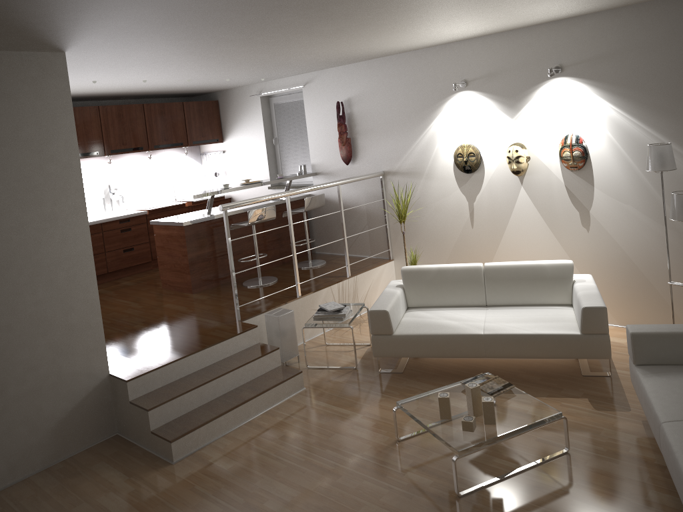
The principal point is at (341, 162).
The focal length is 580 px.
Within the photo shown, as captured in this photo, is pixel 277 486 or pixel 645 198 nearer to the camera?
pixel 277 486

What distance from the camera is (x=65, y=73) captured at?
163 inches

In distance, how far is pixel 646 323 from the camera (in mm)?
5092

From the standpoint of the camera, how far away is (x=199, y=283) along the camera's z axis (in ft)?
20.9

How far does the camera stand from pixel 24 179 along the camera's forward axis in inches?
154

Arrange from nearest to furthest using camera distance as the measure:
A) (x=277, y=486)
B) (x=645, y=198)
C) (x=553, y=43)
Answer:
(x=277, y=486) → (x=645, y=198) → (x=553, y=43)

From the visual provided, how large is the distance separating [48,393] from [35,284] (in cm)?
75

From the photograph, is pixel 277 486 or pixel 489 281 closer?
pixel 277 486

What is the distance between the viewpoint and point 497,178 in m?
5.87

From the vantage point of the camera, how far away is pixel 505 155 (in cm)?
578

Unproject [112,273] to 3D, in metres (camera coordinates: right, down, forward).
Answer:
(-2.91, 1.40, 7.43)

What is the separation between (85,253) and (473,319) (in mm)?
3018

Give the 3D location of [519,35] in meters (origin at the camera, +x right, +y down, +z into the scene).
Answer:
(1.69, -1.21, 5.54)

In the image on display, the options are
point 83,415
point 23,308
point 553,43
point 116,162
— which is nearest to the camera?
point 23,308

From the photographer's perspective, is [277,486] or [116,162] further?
[116,162]

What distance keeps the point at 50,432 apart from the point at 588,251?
4575mm

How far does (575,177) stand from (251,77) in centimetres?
391

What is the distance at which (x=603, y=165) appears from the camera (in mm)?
5174

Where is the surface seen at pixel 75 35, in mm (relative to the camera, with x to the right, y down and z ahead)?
(-1641, -786, 3597)

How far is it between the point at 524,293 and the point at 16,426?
12.7 feet

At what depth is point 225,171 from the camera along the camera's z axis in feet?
29.0

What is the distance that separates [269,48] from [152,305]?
117 inches

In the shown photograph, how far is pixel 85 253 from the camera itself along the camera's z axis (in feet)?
13.7
